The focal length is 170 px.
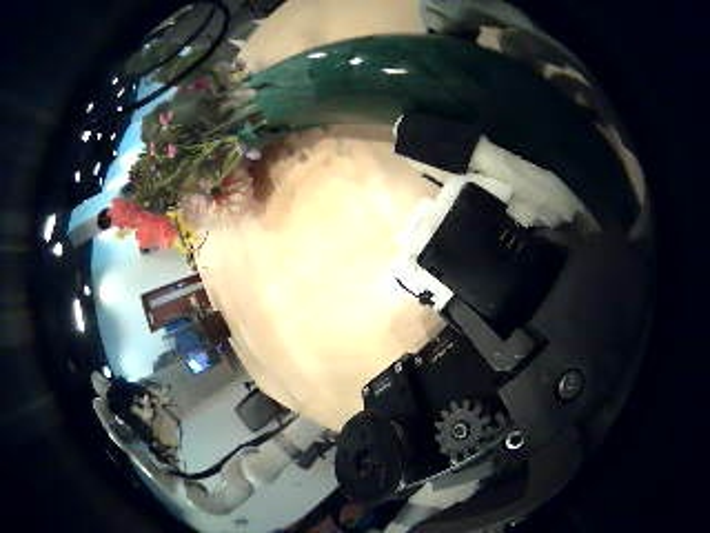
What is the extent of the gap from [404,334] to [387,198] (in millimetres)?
87

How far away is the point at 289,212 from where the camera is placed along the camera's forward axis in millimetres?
136

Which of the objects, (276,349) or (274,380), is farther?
(274,380)

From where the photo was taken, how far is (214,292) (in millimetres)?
486

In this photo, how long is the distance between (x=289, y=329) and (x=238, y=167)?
18.6 cm

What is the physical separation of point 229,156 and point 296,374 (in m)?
0.300

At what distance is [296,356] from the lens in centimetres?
21.3

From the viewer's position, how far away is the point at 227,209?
0.115 m

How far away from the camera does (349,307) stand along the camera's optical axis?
12.6 cm

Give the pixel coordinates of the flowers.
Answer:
[189,145]

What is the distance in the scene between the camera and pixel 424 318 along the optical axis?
9.4cm

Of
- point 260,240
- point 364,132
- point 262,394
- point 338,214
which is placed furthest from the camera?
point 262,394

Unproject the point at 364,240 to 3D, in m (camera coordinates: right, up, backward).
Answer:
(0.009, 0.013, -0.103)

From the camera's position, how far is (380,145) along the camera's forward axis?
0.265 ft

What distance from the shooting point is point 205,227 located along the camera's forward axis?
0.382ft

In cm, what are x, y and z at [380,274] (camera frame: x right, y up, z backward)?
(1.9, -0.8, -10.3)

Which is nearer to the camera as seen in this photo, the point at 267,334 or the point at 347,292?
the point at 347,292

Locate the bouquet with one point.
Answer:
[333,101]
